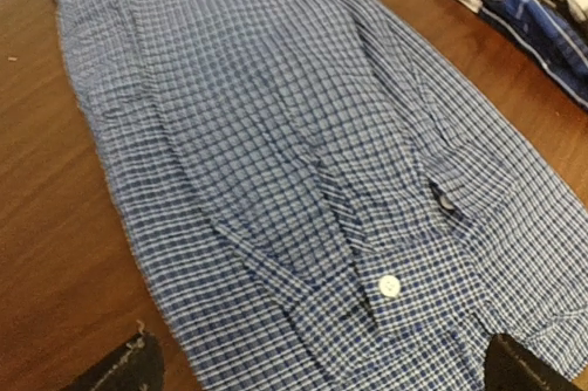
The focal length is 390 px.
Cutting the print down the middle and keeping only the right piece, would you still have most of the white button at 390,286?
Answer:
Yes.
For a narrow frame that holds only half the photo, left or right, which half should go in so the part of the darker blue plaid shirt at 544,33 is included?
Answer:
Right.
